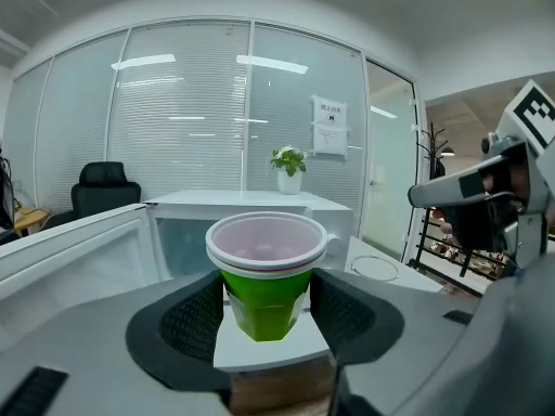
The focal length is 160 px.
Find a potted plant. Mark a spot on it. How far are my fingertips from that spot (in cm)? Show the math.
Where the fingertips would meet: at (277, 265), depth ≈ 11.0 cm
Potted plant: at (288, 159), depth ≈ 47.3 cm
Ahead = object depth − fingertip depth = 47.3 − 11.0 = 36.3 cm
Right of the fingertips ≈ 5.8 cm
Down from the fingertips ≈ -14.4 cm
Straight-line distance = √(ahead² + right² + down²) = √(36.3² + 5.8² + (-14.4)²) = 39.5 cm
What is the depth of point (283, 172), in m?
0.479
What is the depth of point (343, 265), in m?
0.332
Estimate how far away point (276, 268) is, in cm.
6.2
